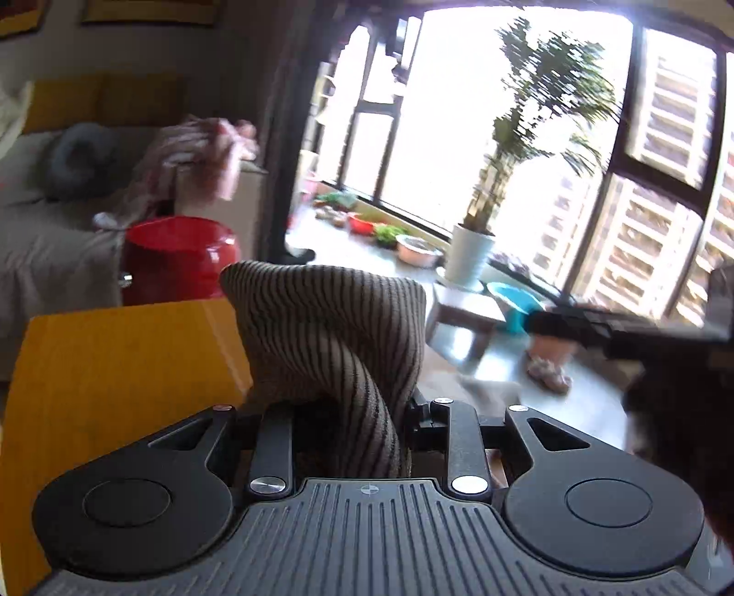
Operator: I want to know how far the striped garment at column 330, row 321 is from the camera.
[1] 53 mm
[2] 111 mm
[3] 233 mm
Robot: [2]
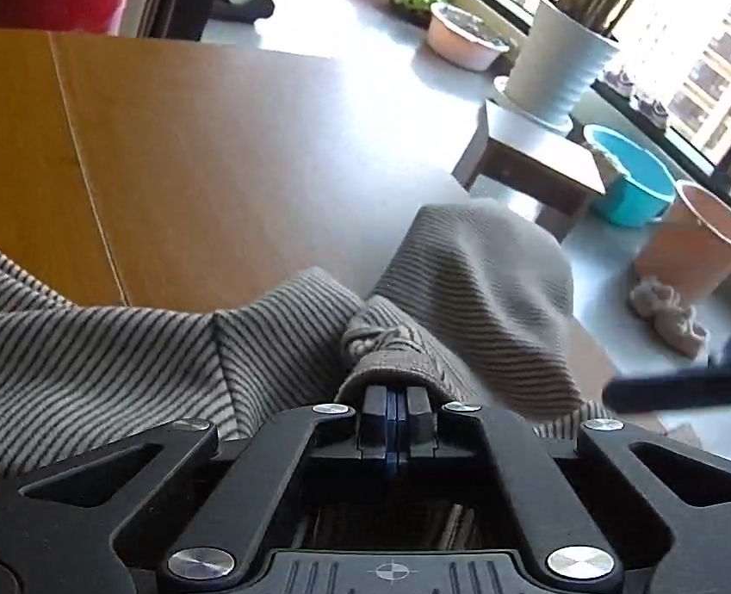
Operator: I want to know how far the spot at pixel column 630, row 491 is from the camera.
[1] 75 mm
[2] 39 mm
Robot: [1]
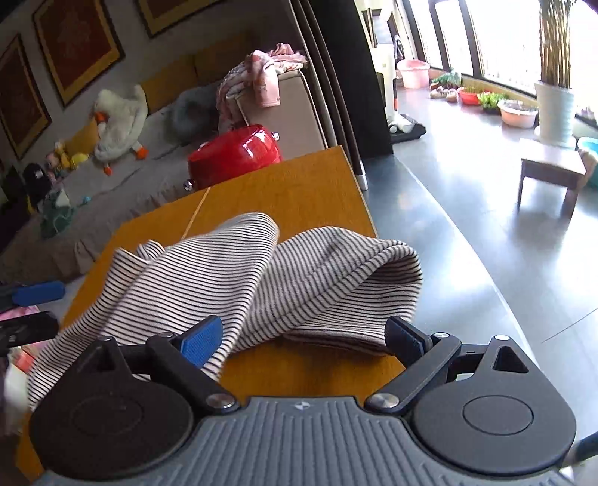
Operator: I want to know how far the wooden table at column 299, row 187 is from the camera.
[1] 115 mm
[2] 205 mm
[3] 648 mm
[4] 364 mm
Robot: [4]
